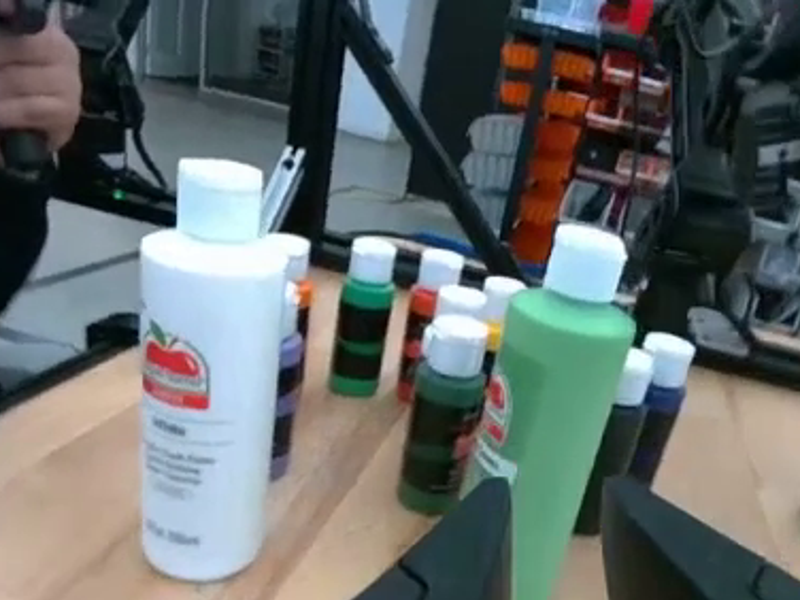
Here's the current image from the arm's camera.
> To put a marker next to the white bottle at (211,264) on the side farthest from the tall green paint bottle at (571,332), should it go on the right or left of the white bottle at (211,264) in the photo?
left
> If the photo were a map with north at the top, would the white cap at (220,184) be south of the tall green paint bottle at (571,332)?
no
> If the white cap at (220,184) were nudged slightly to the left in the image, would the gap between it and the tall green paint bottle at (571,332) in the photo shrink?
no
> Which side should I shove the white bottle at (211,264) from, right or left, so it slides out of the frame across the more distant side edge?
left
